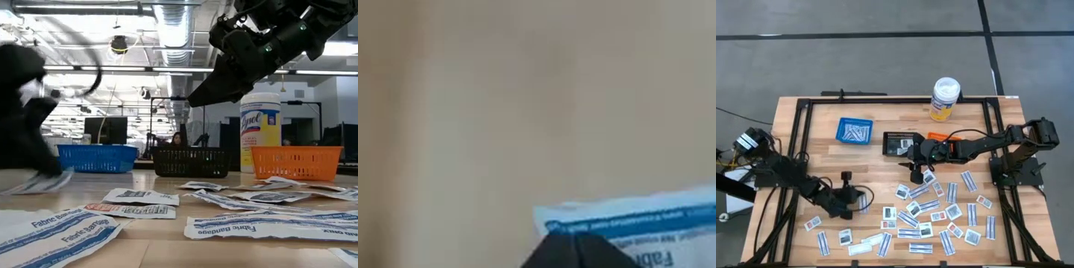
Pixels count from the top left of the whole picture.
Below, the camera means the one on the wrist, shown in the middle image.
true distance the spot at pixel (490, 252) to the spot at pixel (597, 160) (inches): 1.3
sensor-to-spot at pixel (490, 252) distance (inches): 5.3
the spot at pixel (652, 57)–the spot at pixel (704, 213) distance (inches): 1.7
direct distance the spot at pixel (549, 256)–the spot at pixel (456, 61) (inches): 3.4
